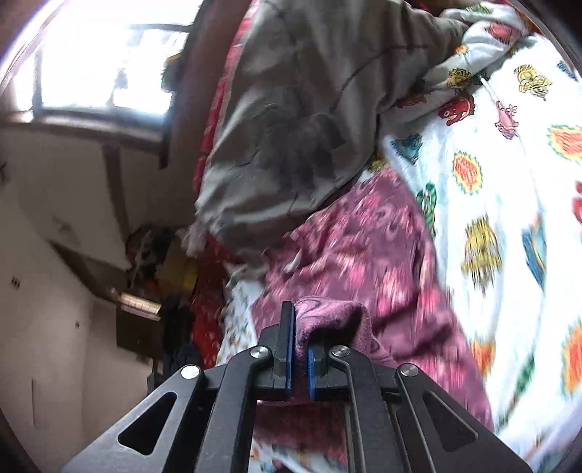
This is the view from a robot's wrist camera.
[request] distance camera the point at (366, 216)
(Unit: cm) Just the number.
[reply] 26
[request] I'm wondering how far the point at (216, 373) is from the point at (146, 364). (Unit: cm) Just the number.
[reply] 478
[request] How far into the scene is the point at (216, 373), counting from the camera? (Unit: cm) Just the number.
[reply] 7
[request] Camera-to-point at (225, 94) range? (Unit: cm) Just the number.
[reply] 33
